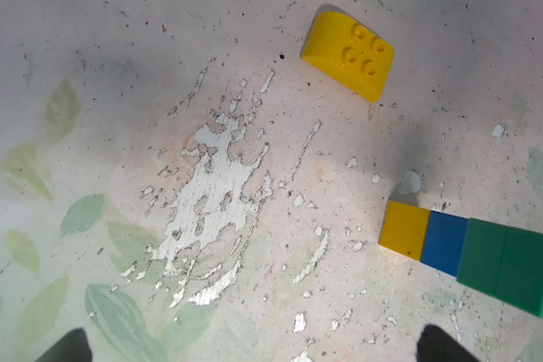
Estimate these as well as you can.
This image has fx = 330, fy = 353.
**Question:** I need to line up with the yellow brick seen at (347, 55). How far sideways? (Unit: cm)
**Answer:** right by 6.0 centimetres

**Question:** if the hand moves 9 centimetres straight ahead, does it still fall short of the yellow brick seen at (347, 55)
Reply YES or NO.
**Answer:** YES

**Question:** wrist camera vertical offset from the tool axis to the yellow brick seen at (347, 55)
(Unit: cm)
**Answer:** up by 3.9 centimetres

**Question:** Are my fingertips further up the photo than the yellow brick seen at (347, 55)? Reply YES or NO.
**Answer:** NO

